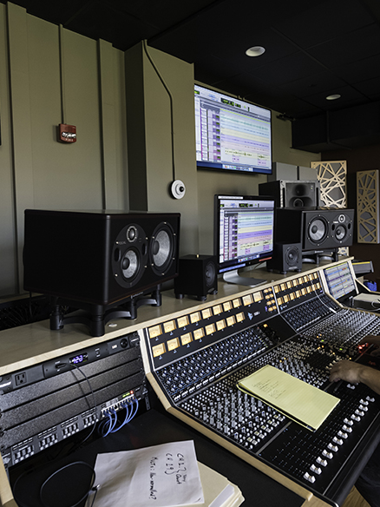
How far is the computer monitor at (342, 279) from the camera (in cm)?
237.5
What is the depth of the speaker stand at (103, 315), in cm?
108.0
